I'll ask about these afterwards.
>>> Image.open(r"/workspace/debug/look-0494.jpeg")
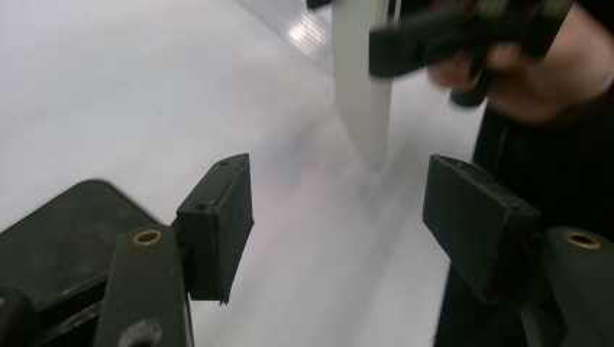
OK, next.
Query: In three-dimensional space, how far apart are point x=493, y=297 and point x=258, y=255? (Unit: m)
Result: 0.143 m
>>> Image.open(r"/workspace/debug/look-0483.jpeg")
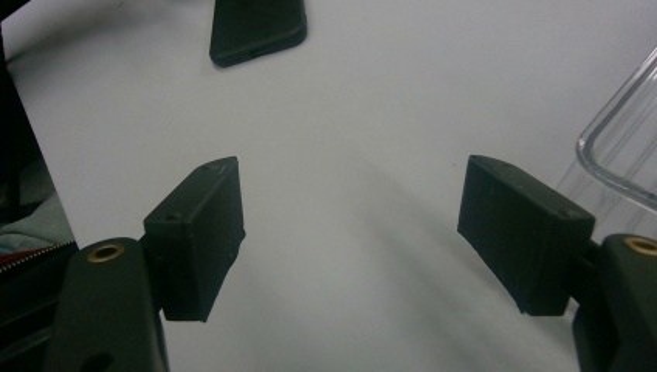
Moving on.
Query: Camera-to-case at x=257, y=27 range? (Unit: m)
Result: 0.255 m
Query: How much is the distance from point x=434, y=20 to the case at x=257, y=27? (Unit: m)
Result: 0.129 m
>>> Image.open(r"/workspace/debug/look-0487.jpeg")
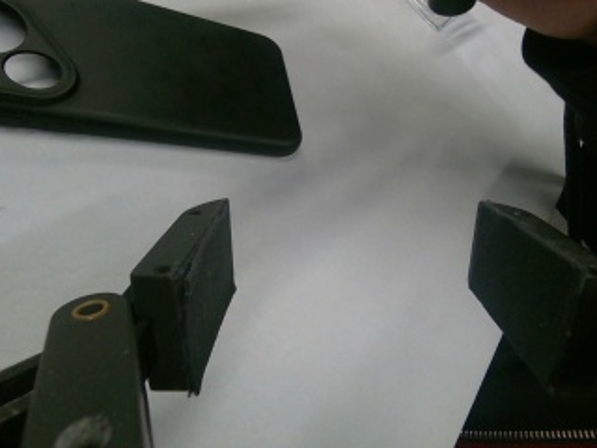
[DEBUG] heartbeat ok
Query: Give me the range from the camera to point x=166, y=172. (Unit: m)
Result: 0.172 m
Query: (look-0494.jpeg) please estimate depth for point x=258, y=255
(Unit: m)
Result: 0.196 m
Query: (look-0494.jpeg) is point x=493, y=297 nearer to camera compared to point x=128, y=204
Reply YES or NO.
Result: YES
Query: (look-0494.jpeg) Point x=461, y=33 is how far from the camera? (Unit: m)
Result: 0.131 m
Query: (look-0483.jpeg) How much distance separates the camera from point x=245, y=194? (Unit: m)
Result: 0.196 m
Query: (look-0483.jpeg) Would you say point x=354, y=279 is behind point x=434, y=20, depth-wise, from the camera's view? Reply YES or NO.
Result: NO
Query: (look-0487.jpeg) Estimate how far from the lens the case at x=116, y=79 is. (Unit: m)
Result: 0.169 m
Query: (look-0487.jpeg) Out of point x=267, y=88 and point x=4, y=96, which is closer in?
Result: Point x=4, y=96
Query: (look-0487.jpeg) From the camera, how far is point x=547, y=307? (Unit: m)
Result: 0.077 m
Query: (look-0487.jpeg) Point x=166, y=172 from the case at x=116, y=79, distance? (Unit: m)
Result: 0.043 m
